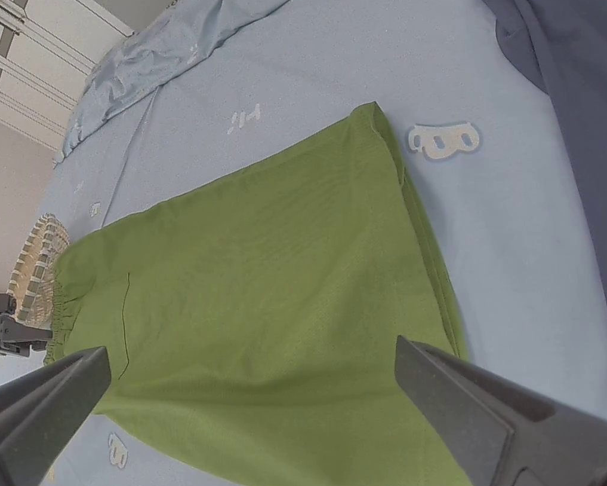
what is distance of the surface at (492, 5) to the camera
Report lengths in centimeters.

19.3 centimeters

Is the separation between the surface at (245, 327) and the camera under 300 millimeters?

yes

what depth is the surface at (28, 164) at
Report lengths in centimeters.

180.7 centimeters

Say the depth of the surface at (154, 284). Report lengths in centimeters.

28.4 centimeters

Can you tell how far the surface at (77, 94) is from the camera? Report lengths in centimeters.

128.9 centimeters

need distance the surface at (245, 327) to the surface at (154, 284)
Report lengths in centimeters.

11.9 centimeters

